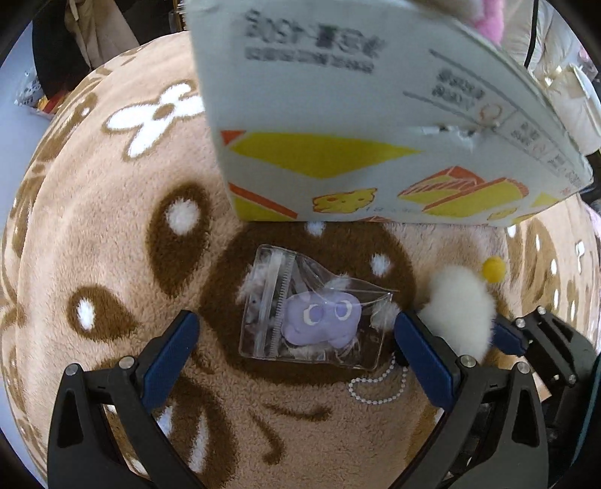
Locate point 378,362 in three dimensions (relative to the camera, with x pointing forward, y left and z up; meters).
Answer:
(0.115, -0.047, -0.067)

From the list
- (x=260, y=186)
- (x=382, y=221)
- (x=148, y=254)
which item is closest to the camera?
(x=260, y=186)

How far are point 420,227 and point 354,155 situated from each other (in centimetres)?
9.5

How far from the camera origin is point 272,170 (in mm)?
74

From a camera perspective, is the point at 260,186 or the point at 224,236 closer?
the point at 260,186

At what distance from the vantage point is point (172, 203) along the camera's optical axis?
112mm

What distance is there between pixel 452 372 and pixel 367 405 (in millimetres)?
72

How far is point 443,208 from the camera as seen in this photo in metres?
0.108

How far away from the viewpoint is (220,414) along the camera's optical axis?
9.8 centimetres

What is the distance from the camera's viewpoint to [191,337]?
0.311 feet

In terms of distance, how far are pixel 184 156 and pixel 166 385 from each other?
12.2cm

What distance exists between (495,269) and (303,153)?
12.2 centimetres

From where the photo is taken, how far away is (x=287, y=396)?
10.7 cm

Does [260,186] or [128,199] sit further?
[128,199]

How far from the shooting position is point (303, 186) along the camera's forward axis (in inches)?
3.36

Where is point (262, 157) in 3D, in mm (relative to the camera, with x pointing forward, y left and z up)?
(67, 11, 27)

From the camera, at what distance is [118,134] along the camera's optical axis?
0.124 metres

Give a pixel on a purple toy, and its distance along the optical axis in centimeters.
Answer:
[319, 318], 10.9 centimeters
